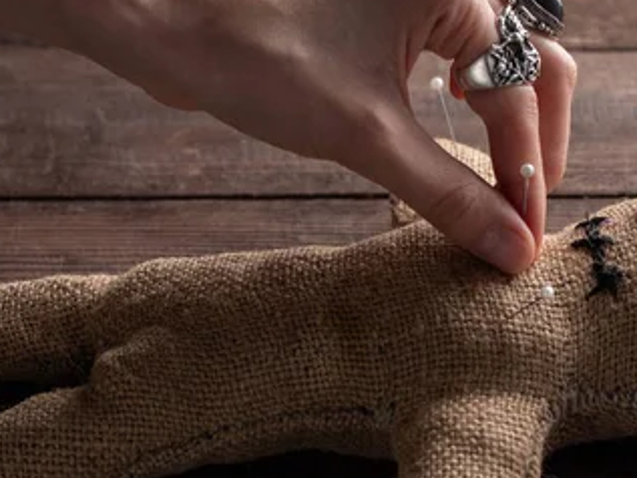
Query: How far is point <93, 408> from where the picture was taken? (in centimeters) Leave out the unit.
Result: 61.8
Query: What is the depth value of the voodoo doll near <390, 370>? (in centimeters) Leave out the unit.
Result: 61.9
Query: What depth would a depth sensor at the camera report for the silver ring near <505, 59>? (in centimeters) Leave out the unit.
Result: 62.9
